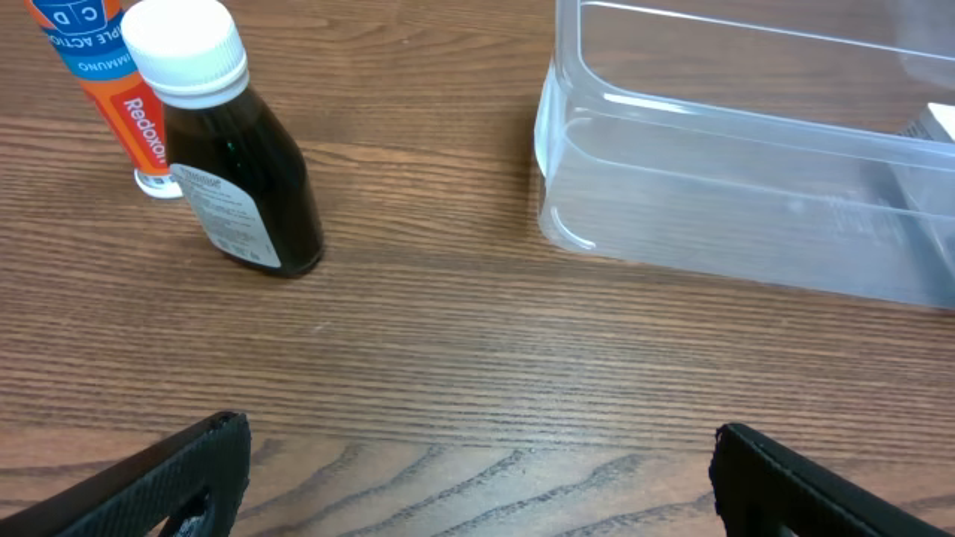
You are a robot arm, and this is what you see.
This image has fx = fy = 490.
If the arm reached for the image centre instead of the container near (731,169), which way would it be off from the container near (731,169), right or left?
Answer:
left
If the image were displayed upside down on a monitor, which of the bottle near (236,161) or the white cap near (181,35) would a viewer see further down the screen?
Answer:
the white cap
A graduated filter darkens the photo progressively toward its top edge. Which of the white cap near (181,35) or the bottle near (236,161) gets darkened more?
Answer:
the white cap
